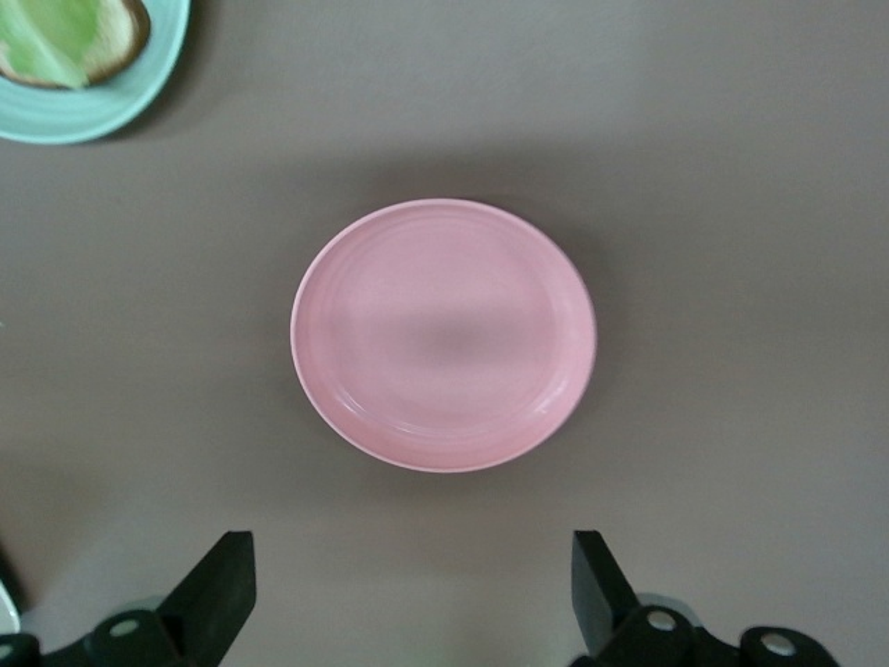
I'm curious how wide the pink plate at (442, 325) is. Roughly 19.8 centimeters.
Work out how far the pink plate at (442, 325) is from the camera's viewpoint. Roughly 37.1 centimeters.
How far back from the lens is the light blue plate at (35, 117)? Roughly 30.9 centimeters.
